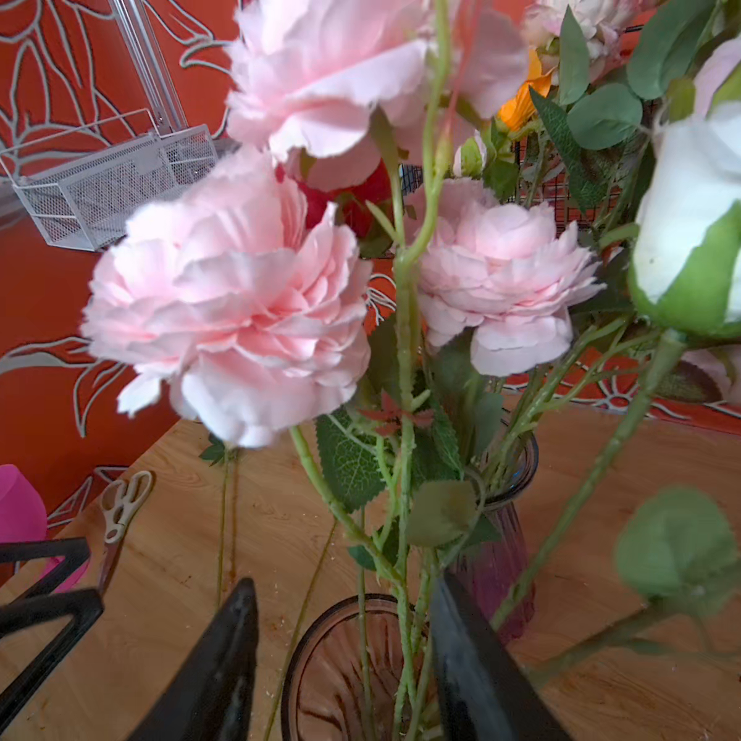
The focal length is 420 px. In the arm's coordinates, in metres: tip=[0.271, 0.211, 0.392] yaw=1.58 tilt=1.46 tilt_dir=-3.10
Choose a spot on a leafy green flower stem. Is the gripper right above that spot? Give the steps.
Leafy green flower stem: at (672, 343)
Going straight down, the gripper lands: below the picture
Offset right in the picture ≈ 0.104 m
Offset up in the picture ≈ 0.061 m
Picture right, in the arm's axes = (cos(yaw), sin(yaw)) = (cos(1.58), sin(1.58)) = (-0.009, 1.000)
Picture up, in the arm's axes = (-sin(yaw), cos(yaw)) = (-1.000, -0.009)
Move = offset right × picture right + offset up × picture up = 0.104 × (-0.009, 1.000) + 0.061 × (-1.000, -0.009) = (-0.062, 0.103) m
New position = tip + move = (0.271, 0.211) + (-0.062, 0.103) = (0.209, 0.314) m
Length of the move = √((-0.062)² + 0.103²) = 0.120 m
Lined up (within 0.02 m)? 0.120 ≥ 0.02, so no
